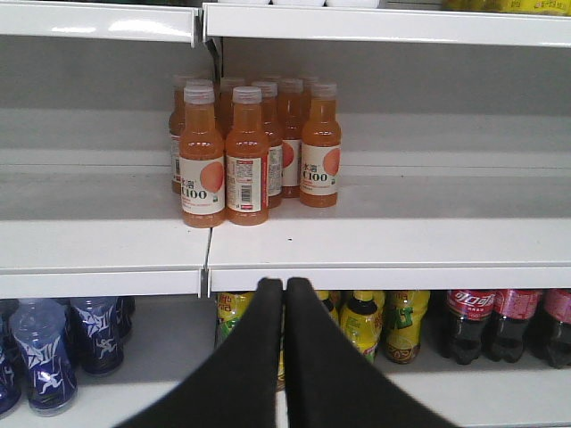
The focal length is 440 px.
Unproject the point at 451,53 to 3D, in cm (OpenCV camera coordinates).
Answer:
(30.2, -26.2, 80.1)

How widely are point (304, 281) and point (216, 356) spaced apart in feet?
0.12

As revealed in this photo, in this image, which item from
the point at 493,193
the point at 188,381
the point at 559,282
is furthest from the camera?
the point at 493,193

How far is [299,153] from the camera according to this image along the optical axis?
2.383 ft

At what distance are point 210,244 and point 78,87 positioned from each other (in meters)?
0.41

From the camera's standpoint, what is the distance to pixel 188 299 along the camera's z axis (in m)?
0.95

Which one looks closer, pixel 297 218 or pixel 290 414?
pixel 290 414

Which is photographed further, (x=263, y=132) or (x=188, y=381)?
(x=263, y=132)

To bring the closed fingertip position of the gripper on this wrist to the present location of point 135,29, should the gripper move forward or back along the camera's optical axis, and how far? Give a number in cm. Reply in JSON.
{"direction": "forward", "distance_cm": 30.7}

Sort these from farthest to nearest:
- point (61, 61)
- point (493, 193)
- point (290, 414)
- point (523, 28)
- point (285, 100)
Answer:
point (493, 193)
point (61, 61)
point (285, 100)
point (523, 28)
point (290, 414)

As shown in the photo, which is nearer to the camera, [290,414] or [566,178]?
[290,414]

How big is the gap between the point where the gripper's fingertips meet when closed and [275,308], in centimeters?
2.4

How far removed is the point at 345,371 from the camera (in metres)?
0.07

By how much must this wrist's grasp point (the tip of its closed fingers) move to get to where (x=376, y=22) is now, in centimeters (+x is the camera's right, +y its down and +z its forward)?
(9.3, -20.5, 31.9)

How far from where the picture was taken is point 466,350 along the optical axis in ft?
2.61

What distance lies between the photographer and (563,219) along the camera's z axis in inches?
28.14

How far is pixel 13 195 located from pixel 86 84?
222 mm

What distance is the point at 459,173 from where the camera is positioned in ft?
2.92

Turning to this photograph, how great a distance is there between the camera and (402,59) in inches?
31.46

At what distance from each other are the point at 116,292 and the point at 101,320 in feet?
0.76

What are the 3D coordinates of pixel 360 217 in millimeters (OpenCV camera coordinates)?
(122, 29, 696)

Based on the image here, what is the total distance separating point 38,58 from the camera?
751 mm

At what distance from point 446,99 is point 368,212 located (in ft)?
0.97

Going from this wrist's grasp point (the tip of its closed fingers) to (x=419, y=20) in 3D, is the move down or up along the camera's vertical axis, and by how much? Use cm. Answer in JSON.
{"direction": "up", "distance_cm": 20.7}

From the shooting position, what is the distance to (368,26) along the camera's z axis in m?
0.44

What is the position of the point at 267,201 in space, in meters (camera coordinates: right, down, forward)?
(-0.024, 0.004, 0.660)

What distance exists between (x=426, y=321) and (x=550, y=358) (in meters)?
0.22
